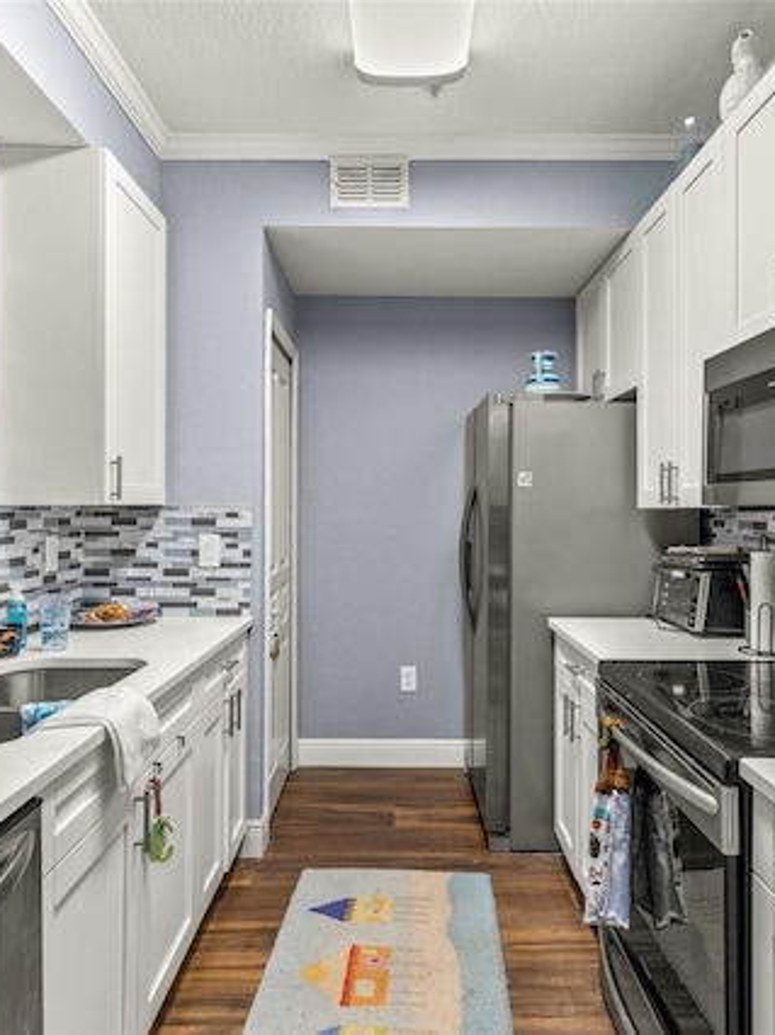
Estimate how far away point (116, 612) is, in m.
2.74
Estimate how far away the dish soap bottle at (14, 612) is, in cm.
219.0
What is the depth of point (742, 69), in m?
2.23
